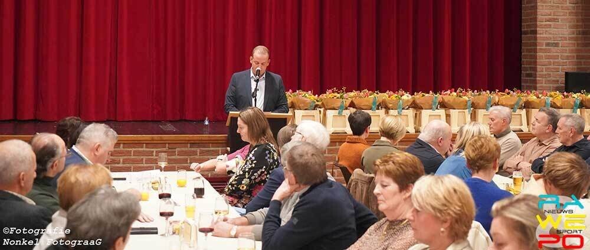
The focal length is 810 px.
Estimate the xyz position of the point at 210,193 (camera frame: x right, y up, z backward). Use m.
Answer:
(-0.57, -0.46, -5.43)

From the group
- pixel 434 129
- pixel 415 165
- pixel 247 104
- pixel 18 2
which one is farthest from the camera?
pixel 18 2

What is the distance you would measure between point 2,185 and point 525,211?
224cm

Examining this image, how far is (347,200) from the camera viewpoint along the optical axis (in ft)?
12.4

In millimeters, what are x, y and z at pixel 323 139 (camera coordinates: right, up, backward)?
(179, -94, -5160)

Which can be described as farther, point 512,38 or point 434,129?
point 512,38

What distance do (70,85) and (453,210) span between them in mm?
9182

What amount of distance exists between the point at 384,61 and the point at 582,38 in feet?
10.2

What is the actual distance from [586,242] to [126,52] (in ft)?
28.9

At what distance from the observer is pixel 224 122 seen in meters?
11.5

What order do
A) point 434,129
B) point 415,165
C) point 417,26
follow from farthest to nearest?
point 417,26
point 434,129
point 415,165

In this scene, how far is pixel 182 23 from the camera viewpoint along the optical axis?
38.8ft

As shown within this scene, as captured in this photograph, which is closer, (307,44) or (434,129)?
(434,129)

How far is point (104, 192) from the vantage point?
2.67m

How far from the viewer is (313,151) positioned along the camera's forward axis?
3838 millimetres

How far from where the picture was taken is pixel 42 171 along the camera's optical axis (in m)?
4.09

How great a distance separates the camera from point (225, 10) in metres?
12.0

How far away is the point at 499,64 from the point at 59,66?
23.1ft

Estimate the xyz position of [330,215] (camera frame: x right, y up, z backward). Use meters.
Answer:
(0.16, -0.41, -3.69)

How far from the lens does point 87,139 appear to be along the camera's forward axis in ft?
16.4

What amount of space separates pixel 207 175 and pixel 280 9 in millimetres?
4045

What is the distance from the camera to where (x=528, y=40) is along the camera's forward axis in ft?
42.1

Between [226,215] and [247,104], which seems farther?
[247,104]
